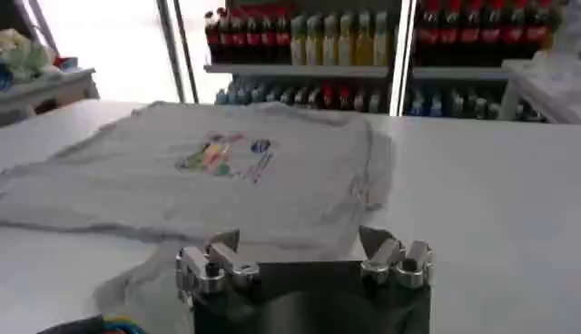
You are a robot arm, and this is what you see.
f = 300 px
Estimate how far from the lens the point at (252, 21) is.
1329 mm
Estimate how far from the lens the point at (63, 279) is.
278 mm
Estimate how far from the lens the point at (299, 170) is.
434 mm
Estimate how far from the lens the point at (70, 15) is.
2391 mm
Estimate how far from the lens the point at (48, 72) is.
1132 mm
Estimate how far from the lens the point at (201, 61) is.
2205 mm
